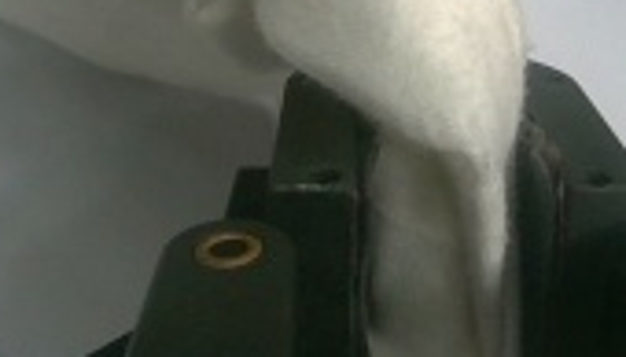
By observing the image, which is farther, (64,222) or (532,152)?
(64,222)

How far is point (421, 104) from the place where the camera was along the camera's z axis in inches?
3.34

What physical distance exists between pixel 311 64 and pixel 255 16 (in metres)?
0.011

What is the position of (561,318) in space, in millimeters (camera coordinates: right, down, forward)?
(25, 14, 81)

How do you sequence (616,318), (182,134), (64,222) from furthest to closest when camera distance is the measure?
(182,134), (64,222), (616,318)

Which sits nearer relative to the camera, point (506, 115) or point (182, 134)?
point (506, 115)

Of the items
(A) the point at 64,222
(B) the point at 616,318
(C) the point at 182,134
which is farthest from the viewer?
(C) the point at 182,134

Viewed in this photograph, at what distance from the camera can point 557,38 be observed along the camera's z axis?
28.5 cm

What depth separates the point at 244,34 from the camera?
4.06 inches

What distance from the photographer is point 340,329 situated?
83 millimetres

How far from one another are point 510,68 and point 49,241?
133 mm

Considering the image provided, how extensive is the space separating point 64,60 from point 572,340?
0.164 meters

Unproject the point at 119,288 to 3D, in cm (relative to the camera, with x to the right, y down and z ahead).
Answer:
(-4.5, 2.5, 19.2)

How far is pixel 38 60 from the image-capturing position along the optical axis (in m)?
0.207

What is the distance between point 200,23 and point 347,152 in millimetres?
32

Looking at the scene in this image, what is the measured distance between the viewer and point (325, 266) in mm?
82

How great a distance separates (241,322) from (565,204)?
1.35 inches

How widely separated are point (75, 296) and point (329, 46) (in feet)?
0.395

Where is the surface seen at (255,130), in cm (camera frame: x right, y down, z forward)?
(-1.6, -1.4, 22.3)

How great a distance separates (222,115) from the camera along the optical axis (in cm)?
22.1

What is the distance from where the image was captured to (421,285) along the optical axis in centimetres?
8.8

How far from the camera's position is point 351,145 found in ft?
0.285
